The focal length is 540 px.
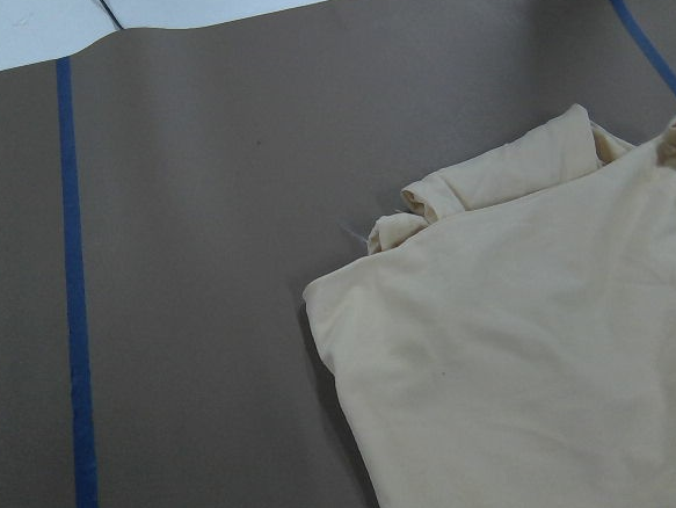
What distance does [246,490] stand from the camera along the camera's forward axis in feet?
0.828

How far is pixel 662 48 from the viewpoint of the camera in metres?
0.376

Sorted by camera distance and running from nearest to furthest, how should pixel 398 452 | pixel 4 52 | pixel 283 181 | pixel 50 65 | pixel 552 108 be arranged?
pixel 398 452, pixel 283 181, pixel 552 108, pixel 50 65, pixel 4 52

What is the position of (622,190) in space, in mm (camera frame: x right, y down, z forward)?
(169, -38, 322)

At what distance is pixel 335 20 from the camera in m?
0.396

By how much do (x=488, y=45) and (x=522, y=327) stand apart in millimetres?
209

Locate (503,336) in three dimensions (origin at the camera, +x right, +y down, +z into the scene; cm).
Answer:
(8.7, 4.3, 28.2)

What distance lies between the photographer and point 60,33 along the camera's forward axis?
21.54 inches

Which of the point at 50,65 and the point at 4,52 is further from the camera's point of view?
the point at 4,52

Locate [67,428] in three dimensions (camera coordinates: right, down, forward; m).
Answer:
(-0.134, 0.087, 0.267)

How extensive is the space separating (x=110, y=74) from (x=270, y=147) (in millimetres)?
134

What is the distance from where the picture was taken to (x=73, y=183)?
1.099 feet

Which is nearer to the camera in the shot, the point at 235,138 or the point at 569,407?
the point at 569,407

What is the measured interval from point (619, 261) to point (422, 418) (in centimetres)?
14.3

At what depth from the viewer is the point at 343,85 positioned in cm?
36.7

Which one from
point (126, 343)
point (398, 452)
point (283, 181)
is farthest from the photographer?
point (283, 181)

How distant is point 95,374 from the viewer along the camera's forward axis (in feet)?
0.917

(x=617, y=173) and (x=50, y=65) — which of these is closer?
(x=617, y=173)

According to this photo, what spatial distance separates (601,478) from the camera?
25.0cm

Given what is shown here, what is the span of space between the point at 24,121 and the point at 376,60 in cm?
24.1

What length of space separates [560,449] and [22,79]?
16.17 inches

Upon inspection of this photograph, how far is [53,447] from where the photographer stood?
0.864ft

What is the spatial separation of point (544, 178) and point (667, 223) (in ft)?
0.238
